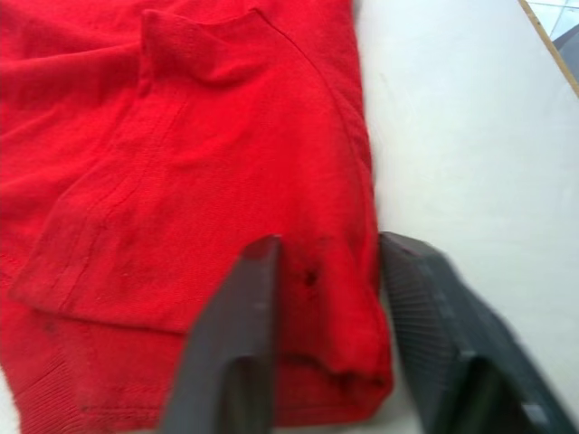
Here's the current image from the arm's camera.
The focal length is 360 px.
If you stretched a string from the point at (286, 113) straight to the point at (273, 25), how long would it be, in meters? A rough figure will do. ~0.05 meters
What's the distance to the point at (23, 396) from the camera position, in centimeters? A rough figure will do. ~9 centimeters
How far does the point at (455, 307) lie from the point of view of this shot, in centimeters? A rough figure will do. ~6 centimeters
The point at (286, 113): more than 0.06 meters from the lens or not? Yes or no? yes
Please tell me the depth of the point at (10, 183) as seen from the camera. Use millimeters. ~126 millimeters
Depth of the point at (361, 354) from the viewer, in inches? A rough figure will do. ~3 inches
